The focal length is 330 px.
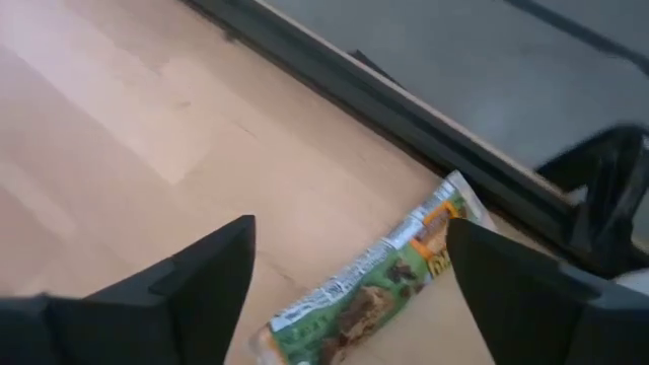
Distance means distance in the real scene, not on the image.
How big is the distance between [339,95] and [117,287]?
6.31 inches

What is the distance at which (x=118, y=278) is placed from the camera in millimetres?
172

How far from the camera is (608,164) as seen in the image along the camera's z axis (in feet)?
0.578

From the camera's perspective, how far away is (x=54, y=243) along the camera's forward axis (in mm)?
176

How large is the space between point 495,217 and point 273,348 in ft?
0.458

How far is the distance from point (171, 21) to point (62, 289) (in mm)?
180

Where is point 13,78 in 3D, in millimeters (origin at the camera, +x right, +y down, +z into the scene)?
(-199, -64, 207)

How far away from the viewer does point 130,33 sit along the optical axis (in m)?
0.221

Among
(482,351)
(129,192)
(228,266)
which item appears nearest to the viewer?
(228,266)

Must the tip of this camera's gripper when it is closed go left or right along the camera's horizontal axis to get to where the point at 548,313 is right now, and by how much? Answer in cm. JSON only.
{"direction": "right", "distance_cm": 3.5}

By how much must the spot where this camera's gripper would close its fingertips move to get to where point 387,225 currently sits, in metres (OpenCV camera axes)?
(0.026, 0.008, 0.076)

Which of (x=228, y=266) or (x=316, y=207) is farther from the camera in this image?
(x=316, y=207)

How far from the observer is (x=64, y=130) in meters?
0.198

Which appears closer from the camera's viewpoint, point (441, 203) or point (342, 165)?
point (441, 203)

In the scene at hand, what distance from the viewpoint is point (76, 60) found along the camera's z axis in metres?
0.214

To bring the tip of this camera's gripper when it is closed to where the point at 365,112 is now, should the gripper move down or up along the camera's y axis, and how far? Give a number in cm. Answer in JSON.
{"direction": "up", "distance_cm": 5.8}

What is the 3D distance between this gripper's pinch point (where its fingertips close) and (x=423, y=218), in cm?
7.3

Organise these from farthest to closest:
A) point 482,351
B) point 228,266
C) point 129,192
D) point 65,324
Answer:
point 129,192 → point 482,351 → point 228,266 → point 65,324

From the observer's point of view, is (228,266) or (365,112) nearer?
(228,266)

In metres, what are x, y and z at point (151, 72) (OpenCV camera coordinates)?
(-0.113, -0.070, 0.213)

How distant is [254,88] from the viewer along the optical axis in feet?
0.692

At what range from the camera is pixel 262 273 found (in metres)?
0.175

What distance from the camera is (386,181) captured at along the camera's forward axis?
0.633ft

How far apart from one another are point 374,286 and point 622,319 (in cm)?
11.3

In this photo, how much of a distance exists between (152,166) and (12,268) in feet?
0.284

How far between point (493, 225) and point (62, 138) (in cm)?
25.9

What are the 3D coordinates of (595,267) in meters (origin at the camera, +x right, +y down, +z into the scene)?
(0.140, 0.046, 0.166)
